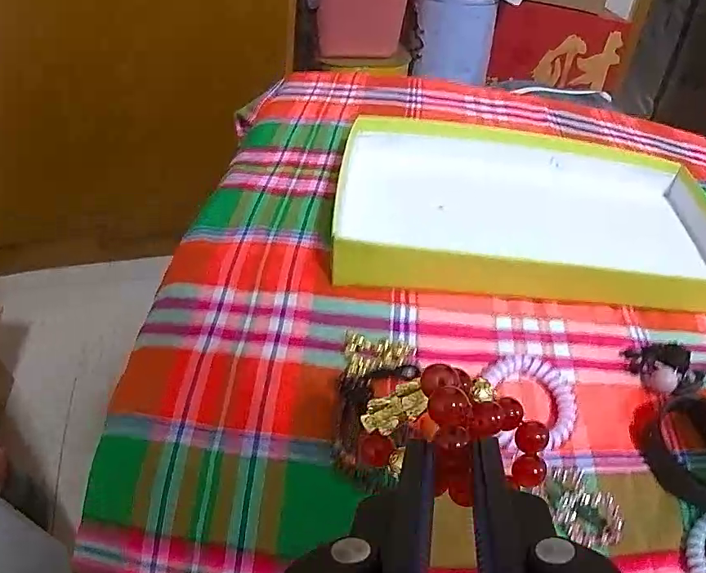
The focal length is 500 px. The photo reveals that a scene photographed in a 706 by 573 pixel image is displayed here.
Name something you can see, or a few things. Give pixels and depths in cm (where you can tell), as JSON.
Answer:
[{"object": "red bead bracelet", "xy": [462, 412]}, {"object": "table", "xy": [519, 269], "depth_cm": 26.3}]

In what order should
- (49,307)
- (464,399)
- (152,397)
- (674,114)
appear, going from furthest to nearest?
(674,114) > (49,307) > (152,397) > (464,399)

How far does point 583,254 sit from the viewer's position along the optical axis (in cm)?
30.9

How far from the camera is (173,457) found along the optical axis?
207 millimetres

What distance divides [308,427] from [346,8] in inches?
36.59

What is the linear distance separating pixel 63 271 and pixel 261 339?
98.5cm

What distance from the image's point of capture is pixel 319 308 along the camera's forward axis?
10.67 inches

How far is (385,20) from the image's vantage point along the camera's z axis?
0.950 metres

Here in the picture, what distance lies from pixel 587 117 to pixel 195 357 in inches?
17.92

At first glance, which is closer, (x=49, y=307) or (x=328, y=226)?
(x=328, y=226)

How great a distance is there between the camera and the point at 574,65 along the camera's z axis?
3.806 feet

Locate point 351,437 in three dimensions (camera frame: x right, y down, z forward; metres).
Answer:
(-0.002, 0.066, 0.215)

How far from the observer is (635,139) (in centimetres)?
45.5

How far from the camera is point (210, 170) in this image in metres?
0.897

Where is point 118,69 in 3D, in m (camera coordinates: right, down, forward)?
(-0.407, -0.359, 0.721)

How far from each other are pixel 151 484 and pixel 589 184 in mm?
374

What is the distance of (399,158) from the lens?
1.239 ft

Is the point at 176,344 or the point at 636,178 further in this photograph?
the point at 636,178
